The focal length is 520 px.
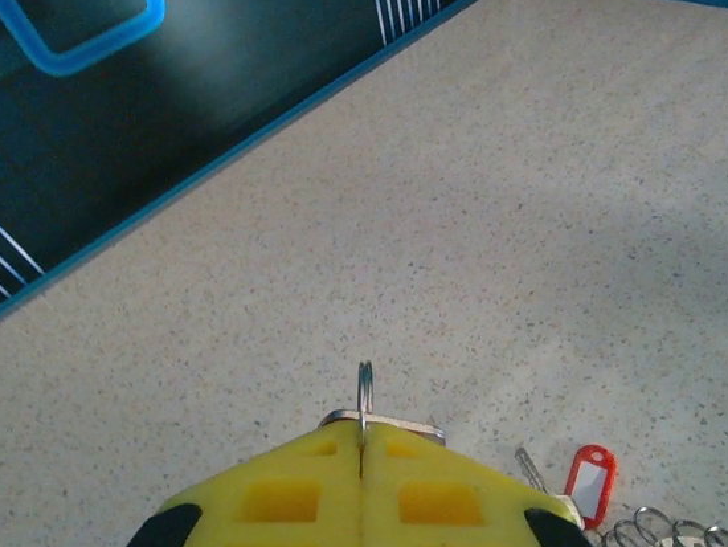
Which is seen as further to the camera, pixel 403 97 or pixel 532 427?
pixel 403 97

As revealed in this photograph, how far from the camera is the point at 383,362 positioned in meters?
0.368

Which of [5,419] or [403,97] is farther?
[403,97]

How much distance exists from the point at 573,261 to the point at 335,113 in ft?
1.058

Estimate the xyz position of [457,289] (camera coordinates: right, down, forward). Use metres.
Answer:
(0.071, 0.012, 0.396)

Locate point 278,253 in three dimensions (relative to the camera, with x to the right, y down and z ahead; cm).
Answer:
(-7.6, -1.8, 45.7)

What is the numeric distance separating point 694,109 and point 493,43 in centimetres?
24.4

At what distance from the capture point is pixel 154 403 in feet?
1.244

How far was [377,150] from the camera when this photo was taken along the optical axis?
0.526 metres

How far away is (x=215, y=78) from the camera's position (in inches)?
21.54

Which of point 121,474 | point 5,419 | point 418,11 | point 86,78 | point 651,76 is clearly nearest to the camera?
point 121,474

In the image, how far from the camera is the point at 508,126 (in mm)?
512

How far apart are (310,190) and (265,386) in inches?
8.31

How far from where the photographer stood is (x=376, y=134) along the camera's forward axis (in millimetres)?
545

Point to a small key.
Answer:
(364, 399)

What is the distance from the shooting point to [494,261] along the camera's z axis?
0.407 metres

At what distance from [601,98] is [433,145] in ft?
0.575

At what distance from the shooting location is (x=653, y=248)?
388 mm

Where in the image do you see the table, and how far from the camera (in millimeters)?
[500, 209], 441 millimeters
